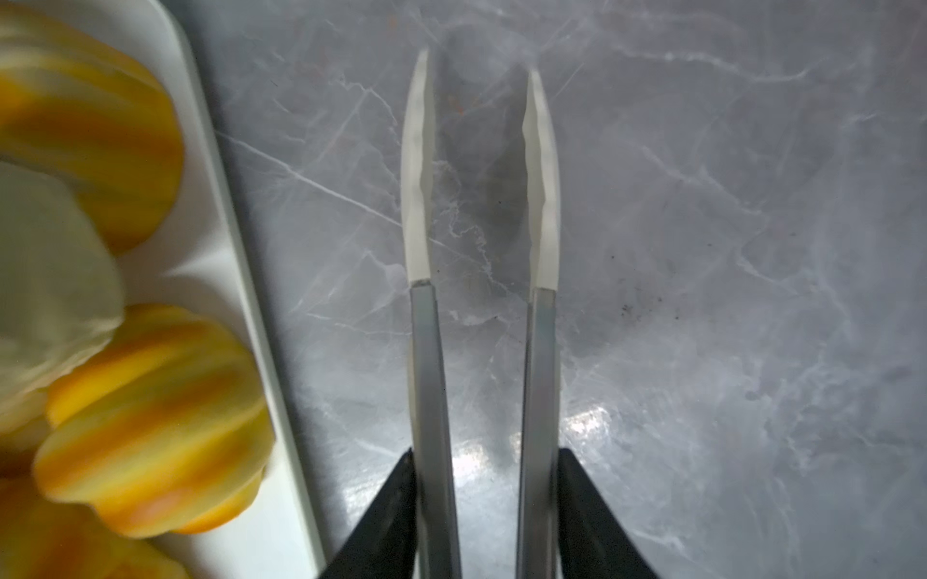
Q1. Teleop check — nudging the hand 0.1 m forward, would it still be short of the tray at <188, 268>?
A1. No.

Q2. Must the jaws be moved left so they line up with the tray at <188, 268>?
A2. Yes.

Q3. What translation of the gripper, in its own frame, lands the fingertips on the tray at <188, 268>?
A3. Left by 0.136 m, then up by 0.024 m, then forward by 0.076 m.

